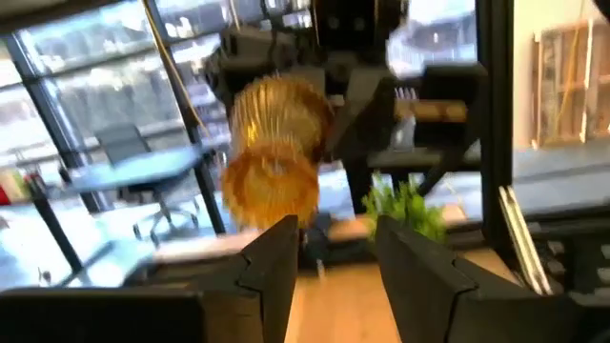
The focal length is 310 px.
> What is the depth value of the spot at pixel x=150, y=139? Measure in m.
~3.442 m.
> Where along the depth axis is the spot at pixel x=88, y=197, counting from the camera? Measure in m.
~3.620 m.
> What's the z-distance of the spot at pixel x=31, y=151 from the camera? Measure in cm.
~353.9 cm.
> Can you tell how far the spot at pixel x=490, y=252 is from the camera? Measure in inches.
~20.6 in.
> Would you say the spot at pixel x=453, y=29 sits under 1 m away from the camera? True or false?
False.
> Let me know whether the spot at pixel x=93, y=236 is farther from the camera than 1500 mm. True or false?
True.
